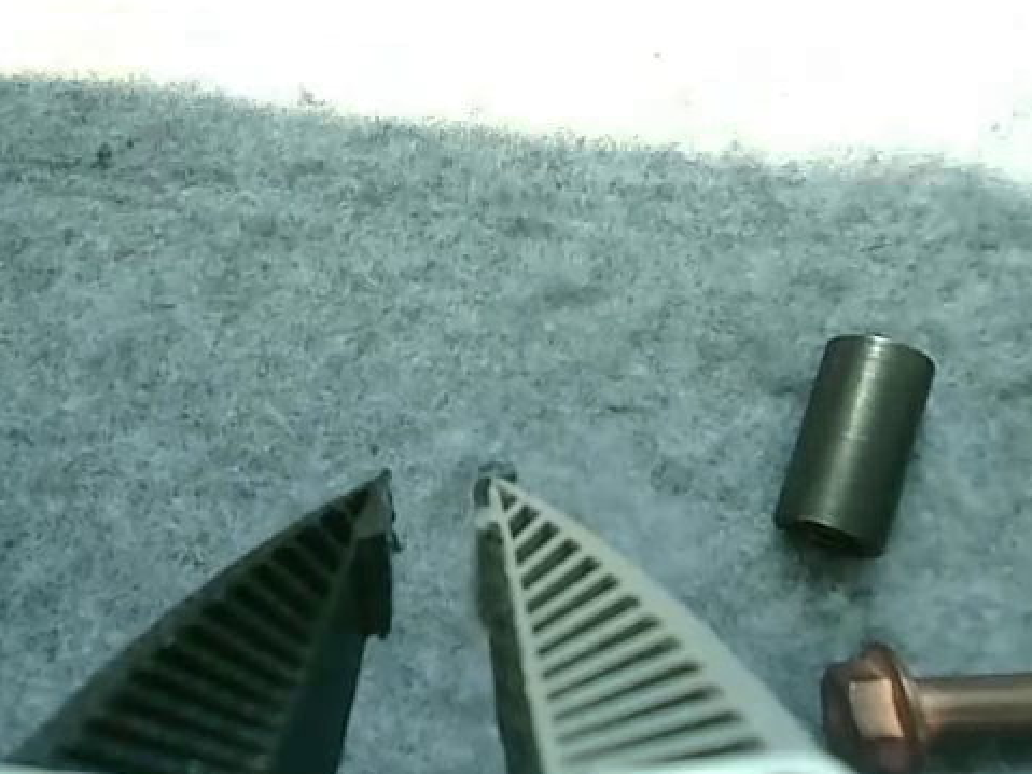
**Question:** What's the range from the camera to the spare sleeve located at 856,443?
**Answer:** 159 millimetres

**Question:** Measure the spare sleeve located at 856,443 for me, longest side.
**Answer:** 37 millimetres

